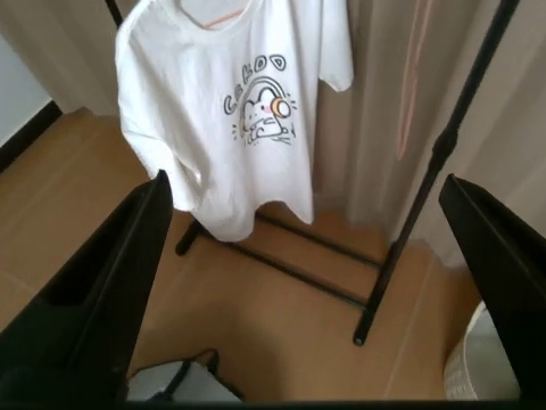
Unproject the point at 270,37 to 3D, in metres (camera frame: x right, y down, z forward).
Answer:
(-0.005, -0.308, 0.670)

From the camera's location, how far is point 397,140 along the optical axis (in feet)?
3.474

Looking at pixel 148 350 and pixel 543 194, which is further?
pixel 148 350

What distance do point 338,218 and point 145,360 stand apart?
2.934 feet

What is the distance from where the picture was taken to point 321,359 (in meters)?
1.230

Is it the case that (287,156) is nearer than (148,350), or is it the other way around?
(287,156)

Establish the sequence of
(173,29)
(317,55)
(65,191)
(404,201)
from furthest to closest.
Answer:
(65,191)
(404,201)
(317,55)
(173,29)

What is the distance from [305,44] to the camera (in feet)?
2.336

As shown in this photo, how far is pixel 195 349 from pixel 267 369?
266 millimetres

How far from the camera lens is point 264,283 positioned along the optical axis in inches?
54.71

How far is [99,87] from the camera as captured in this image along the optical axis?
148.2 cm

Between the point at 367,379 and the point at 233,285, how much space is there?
57.2 centimetres

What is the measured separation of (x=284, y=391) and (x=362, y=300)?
0.409 metres

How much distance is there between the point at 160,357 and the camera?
1.272m

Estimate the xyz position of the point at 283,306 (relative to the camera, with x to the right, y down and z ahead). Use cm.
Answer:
(4.1, 37.2, 133.6)

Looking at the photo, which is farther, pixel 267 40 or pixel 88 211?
pixel 88 211

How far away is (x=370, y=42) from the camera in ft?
2.519

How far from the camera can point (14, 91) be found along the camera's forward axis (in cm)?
172.6

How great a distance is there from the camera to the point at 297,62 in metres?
0.715

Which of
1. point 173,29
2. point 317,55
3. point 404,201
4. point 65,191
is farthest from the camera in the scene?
point 65,191

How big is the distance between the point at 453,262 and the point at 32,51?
185.6 centimetres

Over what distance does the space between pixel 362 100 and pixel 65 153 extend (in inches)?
61.19

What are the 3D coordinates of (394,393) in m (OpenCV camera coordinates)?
(0.387, 0.601, 1.150)
